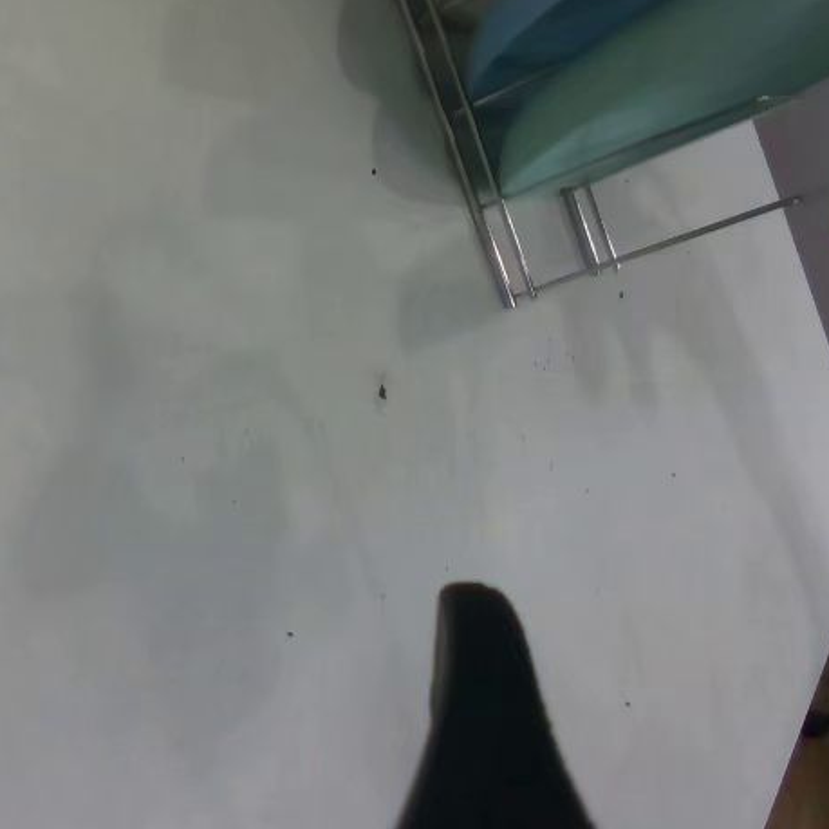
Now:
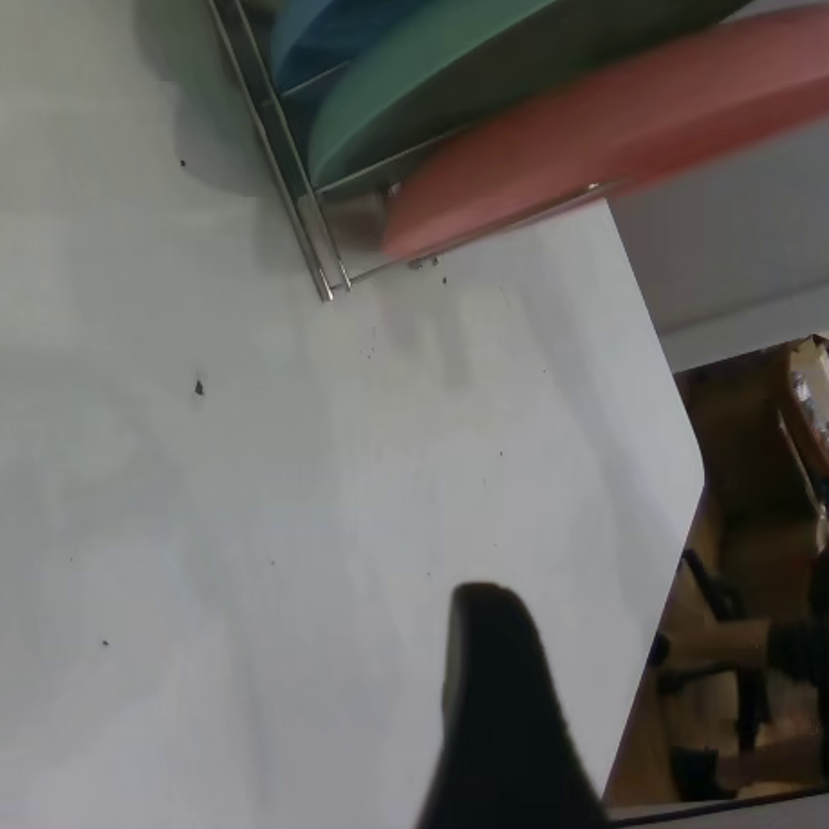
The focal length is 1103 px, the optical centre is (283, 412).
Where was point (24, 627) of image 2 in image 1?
[217, 612]
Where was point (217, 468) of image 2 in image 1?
[397, 471]
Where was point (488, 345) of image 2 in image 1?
[664, 362]
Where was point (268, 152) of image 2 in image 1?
[456, 160]
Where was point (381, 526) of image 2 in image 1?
[552, 540]
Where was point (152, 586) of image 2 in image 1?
[333, 582]
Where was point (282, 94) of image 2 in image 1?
[476, 103]
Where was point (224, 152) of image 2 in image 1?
[415, 159]
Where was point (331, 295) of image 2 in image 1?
[513, 303]
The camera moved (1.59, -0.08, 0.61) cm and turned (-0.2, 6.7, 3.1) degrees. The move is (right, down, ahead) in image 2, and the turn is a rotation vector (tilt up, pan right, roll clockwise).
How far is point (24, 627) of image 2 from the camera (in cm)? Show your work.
Match in image 1: (217, 612)
Lens distortion: small
Without the rotation = (217, 612) rotated by (0.2, -6.7, -3.1) degrees = (97, 618)
Shift in x = 97 - 24 = 73 px
Pixels from centre = 97 - 283 = -186 px
Depth = (focal length * move right - pixels from centre * move ahead) / shift = (1103 * 1.59 - (-186) * 0.61) / 73 = (1753.77 - (-113.46)) / 73 = 1867.23 / 73 = 25.6 cm
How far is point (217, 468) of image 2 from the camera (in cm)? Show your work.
Match in image 1: (397, 471)
Lens distortion: small
Without the rotation = (397, 471) rotated by (0.2, -6.7, -3.1) degrees = (271, 464)
Shift in x = 271 - 217 = 54 px
Pixels from centre = 271 - 283 = -12 px
Depth = (focal length * move right - pixels from centre * move ahead) / shift = (1103 * 1.59 - (-12) * 0.61) / 54 = (1753.77 - (-7.32)) / 54 = 1761.09 / 54 = 32.6 cm
